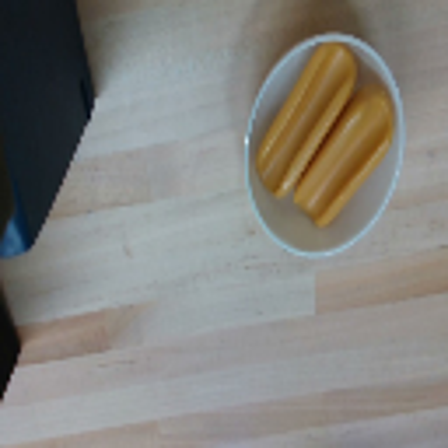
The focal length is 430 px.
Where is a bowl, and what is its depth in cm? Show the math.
Location: (285, 222)
Edges: (246, 147), (404, 147)
Span in pixels = 404 - 246 = 158 px
Physical span ~ 10.2 cm
Depth = focal length * physical span / span in pixels = 430 * 10.2 / 158 = 27.8 cm
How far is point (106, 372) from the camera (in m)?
0.395
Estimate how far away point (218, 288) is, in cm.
36.6
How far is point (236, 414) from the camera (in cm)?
41.5
